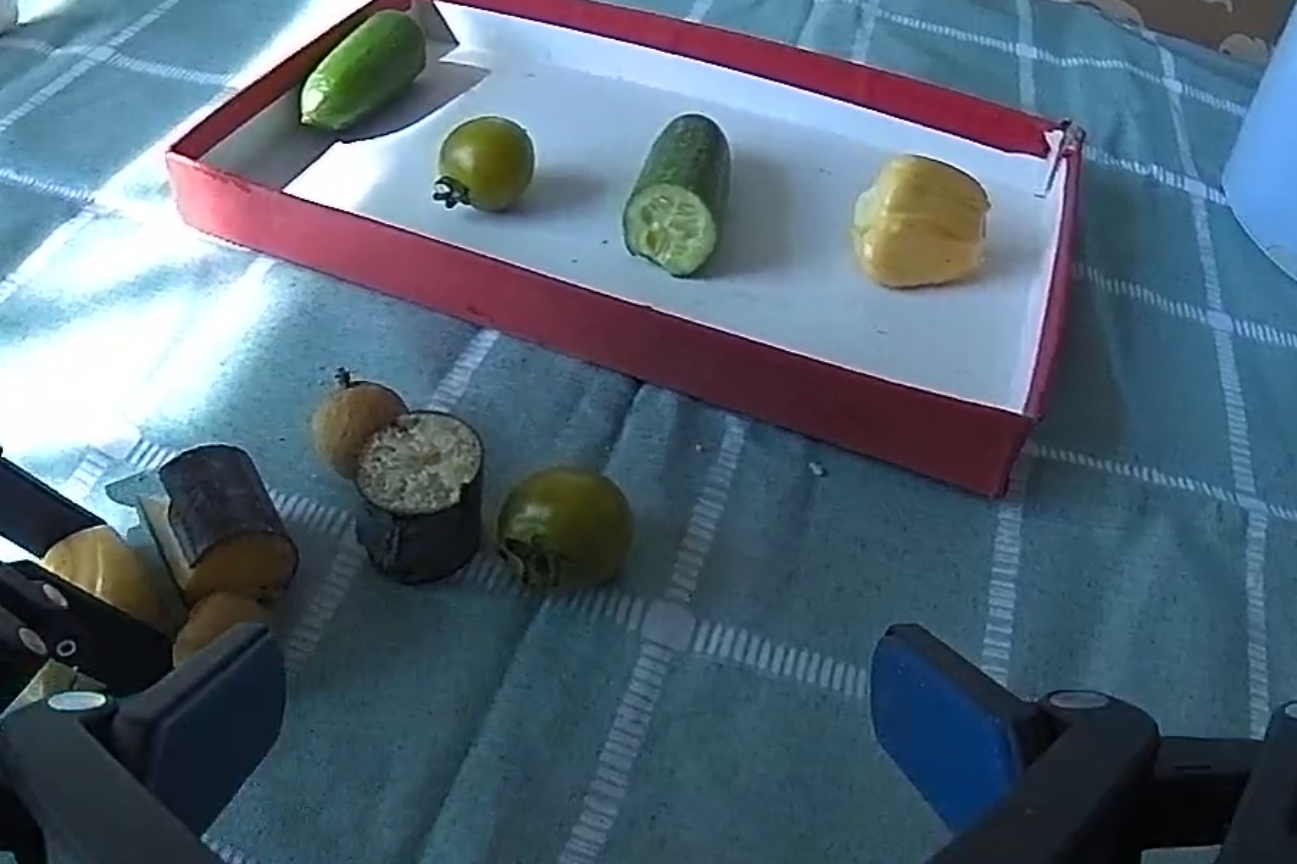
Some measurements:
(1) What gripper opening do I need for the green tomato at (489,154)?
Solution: About 1.4 inches
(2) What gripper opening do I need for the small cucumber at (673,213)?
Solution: About 1.2 inches
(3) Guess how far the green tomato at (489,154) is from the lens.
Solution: About 15.0 inches
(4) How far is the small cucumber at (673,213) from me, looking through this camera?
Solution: About 14.5 inches
